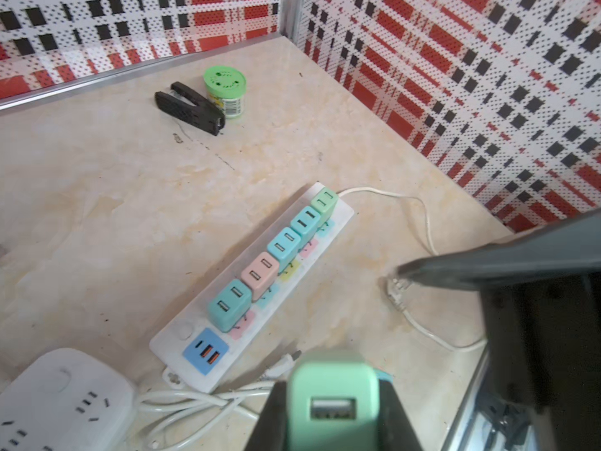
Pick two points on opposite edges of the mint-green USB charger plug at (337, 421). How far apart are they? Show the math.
Real span: about 2.3 cm
Opposite edges: (287, 421), (376, 421)
Span in pixels = 376 - 287 = 89 px
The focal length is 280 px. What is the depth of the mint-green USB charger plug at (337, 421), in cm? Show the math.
Distance = focal length * real span / span in pixels = 280 * 2.3 / 89 = 7.2 cm
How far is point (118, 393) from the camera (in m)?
0.261
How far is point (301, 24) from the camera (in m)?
0.709
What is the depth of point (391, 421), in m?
0.074
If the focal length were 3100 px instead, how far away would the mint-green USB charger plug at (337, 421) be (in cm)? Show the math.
Distance = focal length * real span / span in pixels = 3100 * 2.3 / 89 = 80.1 cm
